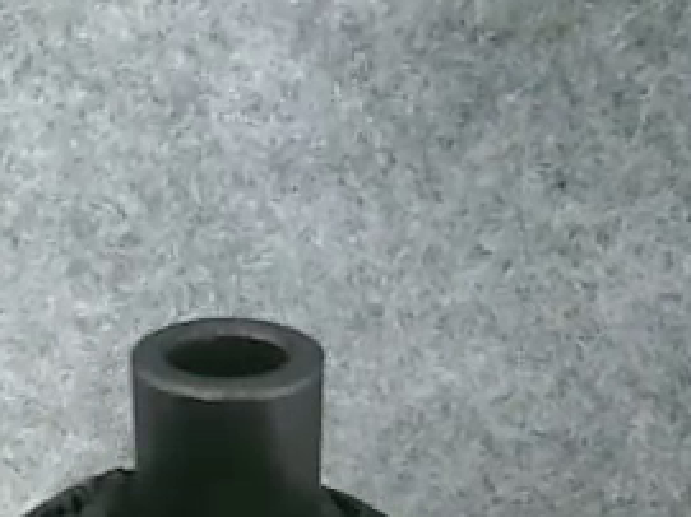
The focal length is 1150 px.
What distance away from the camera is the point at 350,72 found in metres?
0.231

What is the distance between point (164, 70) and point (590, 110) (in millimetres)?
85

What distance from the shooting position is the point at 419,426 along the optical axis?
231mm

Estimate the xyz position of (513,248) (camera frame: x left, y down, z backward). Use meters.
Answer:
(-0.033, -0.002, -0.230)

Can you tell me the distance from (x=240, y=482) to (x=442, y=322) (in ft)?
0.393

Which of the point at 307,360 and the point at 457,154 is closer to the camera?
the point at 307,360

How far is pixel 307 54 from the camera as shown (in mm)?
232

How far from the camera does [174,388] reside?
0.114 metres

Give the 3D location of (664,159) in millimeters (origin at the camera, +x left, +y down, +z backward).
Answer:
(-62, -19, -229)

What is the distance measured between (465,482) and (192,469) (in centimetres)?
12.4

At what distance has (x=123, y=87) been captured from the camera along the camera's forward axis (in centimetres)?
23.4

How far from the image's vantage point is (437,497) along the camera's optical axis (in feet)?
0.757

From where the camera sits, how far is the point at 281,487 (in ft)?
0.385

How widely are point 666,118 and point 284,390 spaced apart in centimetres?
13.9

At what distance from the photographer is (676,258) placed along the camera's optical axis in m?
0.228

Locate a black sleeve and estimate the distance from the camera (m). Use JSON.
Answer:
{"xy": [225, 406], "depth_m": 0.113}
